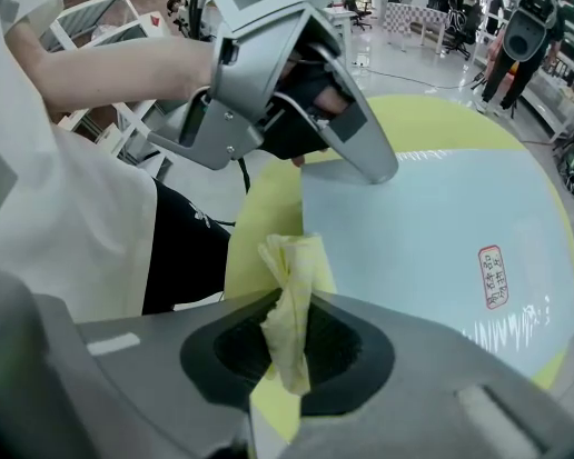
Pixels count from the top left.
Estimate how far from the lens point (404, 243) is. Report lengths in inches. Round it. 4 in.
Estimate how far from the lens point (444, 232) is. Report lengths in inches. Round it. 4 in.
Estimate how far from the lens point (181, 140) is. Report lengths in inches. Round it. 4 in.
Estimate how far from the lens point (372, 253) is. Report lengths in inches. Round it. 5 in.
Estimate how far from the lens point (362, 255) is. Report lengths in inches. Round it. 5 in.
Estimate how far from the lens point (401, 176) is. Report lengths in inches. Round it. 5 in.
